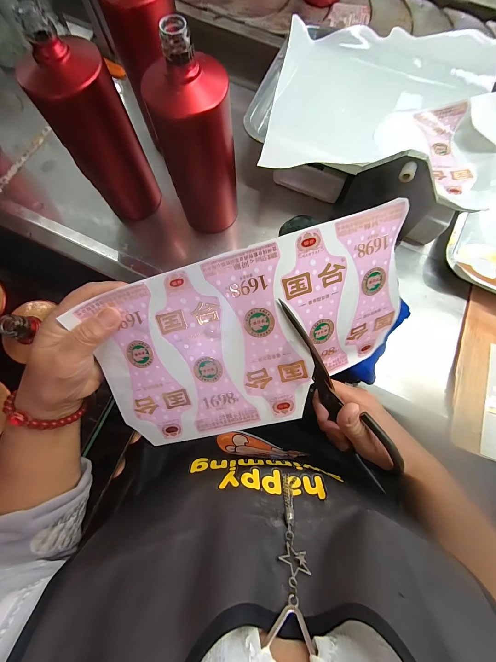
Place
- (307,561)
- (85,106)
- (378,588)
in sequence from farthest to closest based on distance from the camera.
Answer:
(85,106)
(307,561)
(378,588)

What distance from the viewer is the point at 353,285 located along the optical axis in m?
0.235

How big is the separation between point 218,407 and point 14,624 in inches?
6.97

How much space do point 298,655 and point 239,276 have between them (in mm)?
231

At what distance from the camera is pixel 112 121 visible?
1.028ft

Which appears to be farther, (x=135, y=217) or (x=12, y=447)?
(x=135, y=217)

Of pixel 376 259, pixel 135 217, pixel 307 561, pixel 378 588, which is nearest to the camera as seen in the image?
pixel 378 588

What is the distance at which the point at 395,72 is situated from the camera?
412 mm

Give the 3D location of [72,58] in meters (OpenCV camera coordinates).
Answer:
(-0.169, -0.263, 0.253)

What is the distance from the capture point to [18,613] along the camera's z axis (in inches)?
6.22

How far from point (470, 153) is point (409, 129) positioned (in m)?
0.091

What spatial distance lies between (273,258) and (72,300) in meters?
0.167

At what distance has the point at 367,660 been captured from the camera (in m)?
0.135

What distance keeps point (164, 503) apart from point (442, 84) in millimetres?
660

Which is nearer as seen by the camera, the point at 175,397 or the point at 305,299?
the point at 305,299

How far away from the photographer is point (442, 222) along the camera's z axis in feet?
1.169

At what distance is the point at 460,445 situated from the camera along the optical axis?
326 mm

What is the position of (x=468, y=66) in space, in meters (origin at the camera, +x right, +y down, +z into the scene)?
(0.331, -0.396, 0.393)

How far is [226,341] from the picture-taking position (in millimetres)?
234

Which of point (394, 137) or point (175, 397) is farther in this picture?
point (394, 137)

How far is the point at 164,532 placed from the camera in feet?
0.632

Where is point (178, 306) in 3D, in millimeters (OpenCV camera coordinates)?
(-60, -21, 228)

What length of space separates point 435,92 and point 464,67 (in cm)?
5.0
